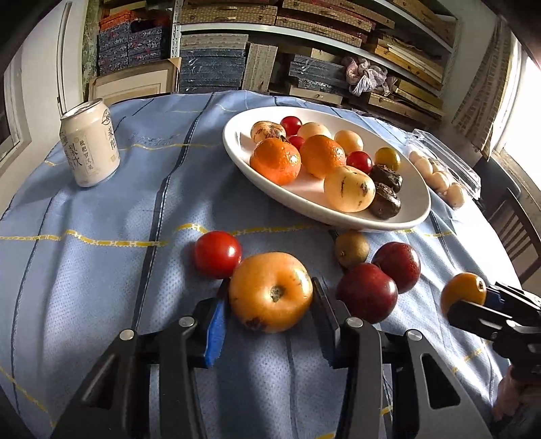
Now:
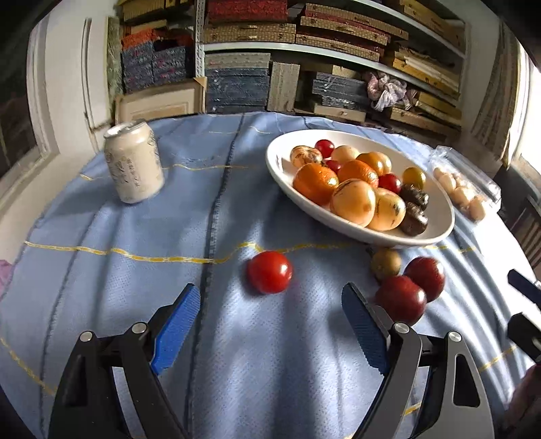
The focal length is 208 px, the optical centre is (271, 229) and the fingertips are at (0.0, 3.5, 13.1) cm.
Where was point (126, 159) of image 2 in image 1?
[79, 141]
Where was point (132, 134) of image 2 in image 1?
[86, 114]
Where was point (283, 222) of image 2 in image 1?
[237, 202]
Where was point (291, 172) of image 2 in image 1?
[251, 148]
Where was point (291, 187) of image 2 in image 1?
[246, 164]
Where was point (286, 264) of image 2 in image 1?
[234, 246]
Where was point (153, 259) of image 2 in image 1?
[101, 242]
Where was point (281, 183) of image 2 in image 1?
[235, 160]
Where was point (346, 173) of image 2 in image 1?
[308, 149]
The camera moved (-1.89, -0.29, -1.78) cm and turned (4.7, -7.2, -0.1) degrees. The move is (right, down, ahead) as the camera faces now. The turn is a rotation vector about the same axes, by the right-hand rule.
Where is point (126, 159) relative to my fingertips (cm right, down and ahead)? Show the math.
In image 1: (79, 141)
Lens distortion: too large to triangulate
Depth by eye ≈ 17.1 cm
Right of the camera ≈ -15.3 cm
Down from the camera ≈ -7.4 cm
From the fingertips = (right, down, depth) − fingertips = (-15.3, -7.4, 17.1) − (0.0, 3.5, 13.1) = (-15.3, -10.9, 4.0) cm
Would the fingertips close on that exact spot? no
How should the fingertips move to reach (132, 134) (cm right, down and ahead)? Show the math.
In image 1: (86, 114)
Lens distortion: too large to triangulate
Depth by eye ≈ 16.5 cm
Right of the camera ≈ -14.5 cm
Down from the camera ≈ -10.0 cm
From the fingertips = (right, down, depth) − fingertips = (-14.5, -10.0, 16.5) − (0.0, 3.5, 13.1) = (-14.5, -13.5, 3.4) cm
Would the fingertips close on that exact spot? no
